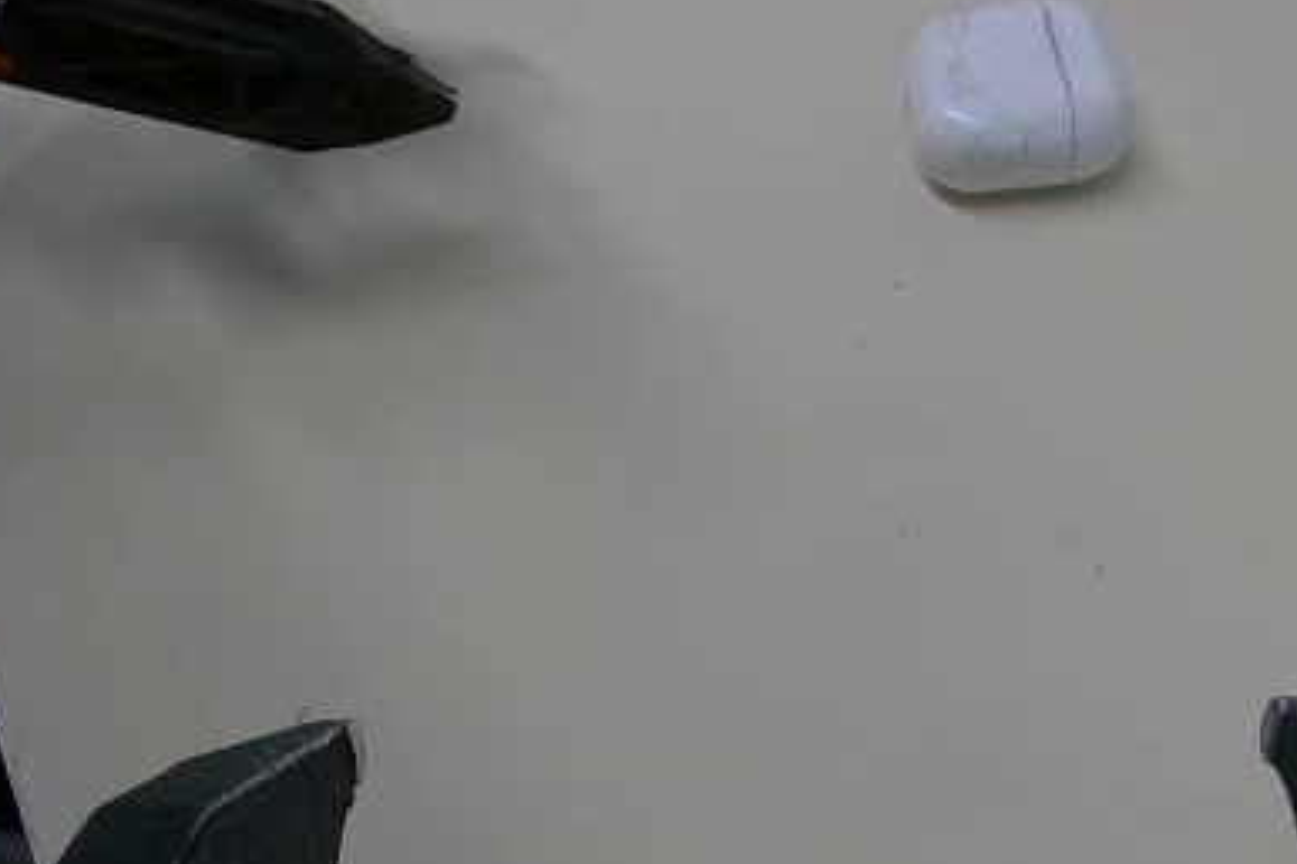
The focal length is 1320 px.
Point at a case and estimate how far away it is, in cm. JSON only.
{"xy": [1016, 95], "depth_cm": 25.8}
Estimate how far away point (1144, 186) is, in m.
0.265
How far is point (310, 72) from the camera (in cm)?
25.7
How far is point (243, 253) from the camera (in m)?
0.287
